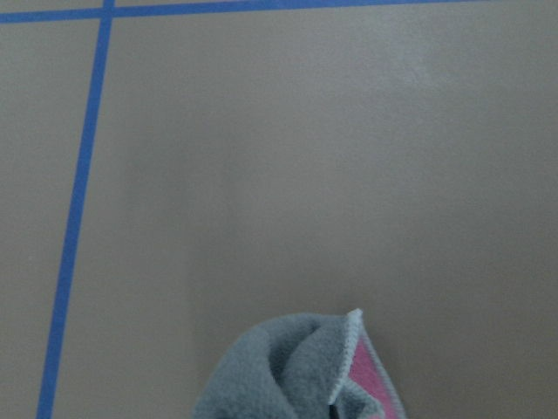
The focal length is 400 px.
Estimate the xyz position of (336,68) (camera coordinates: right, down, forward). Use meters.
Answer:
(0.041, -0.101, 0.293)

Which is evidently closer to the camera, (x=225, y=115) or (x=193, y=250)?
(x=193, y=250)

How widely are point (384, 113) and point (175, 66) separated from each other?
158mm

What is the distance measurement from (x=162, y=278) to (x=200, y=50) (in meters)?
0.171

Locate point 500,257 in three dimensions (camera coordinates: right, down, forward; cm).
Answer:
(13.8, 3.1, 25.3)

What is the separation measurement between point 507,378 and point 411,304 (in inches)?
2.66

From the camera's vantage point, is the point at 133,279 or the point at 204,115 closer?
the point at 133,279

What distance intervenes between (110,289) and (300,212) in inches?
5.36

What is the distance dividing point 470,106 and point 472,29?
0.061m

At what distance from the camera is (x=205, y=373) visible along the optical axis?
250 mm

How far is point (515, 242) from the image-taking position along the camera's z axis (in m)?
0.254

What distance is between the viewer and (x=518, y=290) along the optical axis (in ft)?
0.812

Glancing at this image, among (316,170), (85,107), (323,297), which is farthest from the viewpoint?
(85,107)

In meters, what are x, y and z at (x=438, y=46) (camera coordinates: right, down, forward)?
(0.115, -0.117, 0.291)

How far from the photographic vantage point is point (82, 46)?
315 mm

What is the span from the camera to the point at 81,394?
252mm

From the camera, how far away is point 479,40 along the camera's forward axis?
289mm

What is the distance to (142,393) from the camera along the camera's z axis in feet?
0.820

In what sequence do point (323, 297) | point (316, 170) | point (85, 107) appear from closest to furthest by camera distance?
point (323, 297) < point (316, 170) < point (85, 107)

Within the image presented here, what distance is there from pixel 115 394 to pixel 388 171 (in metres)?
0.226

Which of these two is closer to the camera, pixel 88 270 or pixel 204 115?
pixel 88 270

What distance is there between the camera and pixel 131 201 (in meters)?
0.281

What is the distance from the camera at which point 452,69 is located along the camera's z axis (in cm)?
28.6
